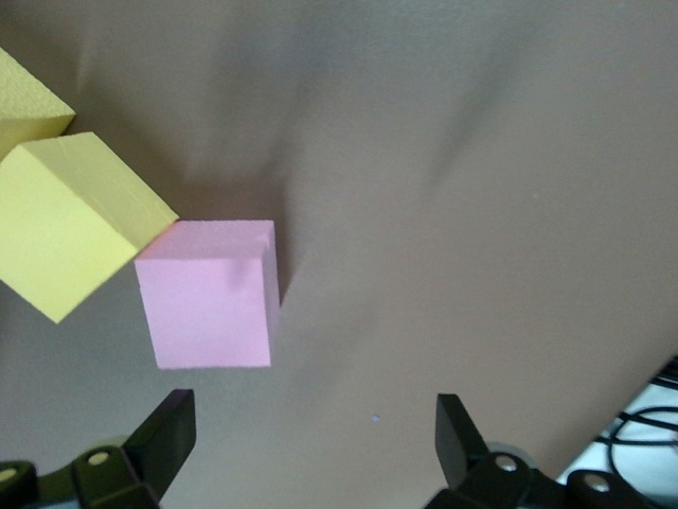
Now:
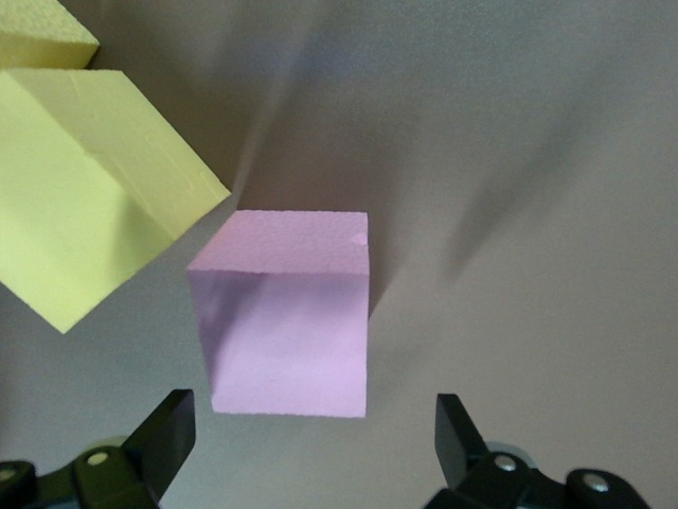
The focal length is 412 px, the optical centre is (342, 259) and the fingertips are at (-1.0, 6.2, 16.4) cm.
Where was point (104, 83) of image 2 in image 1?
[81, 143]
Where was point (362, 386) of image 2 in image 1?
[266, 341]
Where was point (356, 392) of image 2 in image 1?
[262, 346]
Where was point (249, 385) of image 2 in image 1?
[183, 346]
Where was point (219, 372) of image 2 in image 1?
[161, 338]
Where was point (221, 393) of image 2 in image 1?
[163, 353]
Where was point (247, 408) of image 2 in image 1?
[182, 364]
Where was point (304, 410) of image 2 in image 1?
[225, 362]
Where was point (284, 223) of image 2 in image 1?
[210, 229]
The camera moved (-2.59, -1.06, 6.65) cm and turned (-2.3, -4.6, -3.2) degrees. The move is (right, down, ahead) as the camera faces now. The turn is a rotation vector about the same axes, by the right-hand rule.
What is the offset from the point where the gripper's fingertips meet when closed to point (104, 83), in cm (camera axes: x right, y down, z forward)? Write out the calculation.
In image 1: (81, 143)
Lens distortion: small
With the camera's turn undone = (81, 143) rotated by (2.3, 4.6, 3.2) degrees = (129, 118)
Parallax in y = 118 - 83 = 35 px
Pixels from centre = 118 - 259 = -141 px
Depth = (focal length × move down - pixels from centre × move ahead) / parallax = (412 × (-1.06) - (-141) × 6.65) / 35 = (-436.72 - (-937.65)) / 35 = 500.93 / 35 = 14.3 cm
Right of the camera ≈ -8.4 cm
Down from the camera ≈ -6.2 cm
Offset = (right, down, depth) - fingertips = (-8.4, -6.2, 14.3) - (-1.0, 6.2, 16.4) = (-7.4, -12.4, -2.1) cm
If I closed now, would that point be between the fingertips? no
